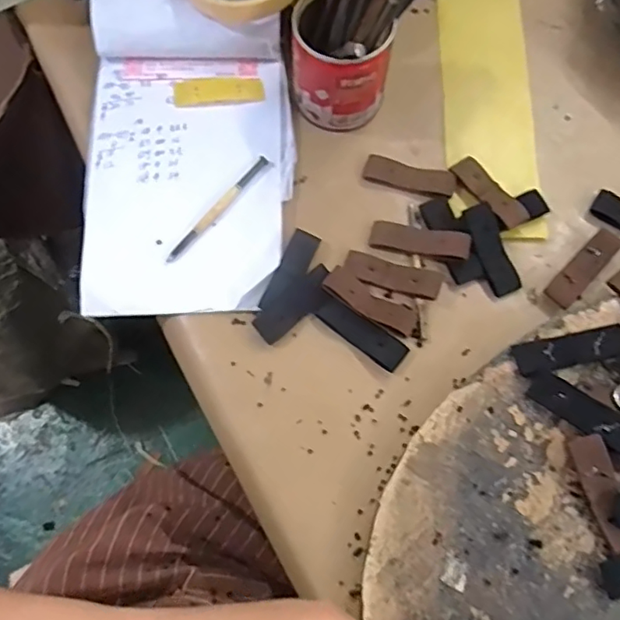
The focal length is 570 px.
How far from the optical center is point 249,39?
410 millimetres

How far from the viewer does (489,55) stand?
1.433ft

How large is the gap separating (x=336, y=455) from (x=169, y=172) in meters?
0.222

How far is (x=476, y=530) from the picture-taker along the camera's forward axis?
31.2 cm

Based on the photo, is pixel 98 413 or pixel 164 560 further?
pixel 98 413

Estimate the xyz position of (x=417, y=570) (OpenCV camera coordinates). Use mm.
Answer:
(58, 140, 305)

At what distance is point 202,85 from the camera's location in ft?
1.339

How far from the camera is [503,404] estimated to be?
1.098 feet

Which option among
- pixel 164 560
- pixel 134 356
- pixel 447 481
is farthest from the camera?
pixel 134 356

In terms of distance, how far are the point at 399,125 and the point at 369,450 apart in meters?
0.234

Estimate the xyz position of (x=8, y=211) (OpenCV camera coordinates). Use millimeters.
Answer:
(-345, -113, 652)

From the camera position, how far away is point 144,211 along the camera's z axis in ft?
1.259

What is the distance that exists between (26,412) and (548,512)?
0.990 meters

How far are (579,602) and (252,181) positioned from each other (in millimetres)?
316

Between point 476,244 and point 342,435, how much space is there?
15.0cm

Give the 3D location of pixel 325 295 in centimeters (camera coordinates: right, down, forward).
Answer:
(1.0, -0.9, 36.2)

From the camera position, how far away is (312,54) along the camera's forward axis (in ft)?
1.170

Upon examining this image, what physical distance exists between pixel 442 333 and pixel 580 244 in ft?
0.389

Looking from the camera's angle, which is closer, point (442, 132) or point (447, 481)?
point (447, 481)

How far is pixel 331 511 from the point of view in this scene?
0.329m

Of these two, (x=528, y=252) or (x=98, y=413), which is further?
(x=98, y=413)

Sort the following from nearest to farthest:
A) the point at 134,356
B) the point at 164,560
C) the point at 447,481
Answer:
the point at 447,481
the point at 164,560
the point at 134,356

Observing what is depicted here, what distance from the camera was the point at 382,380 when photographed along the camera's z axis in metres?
0.353
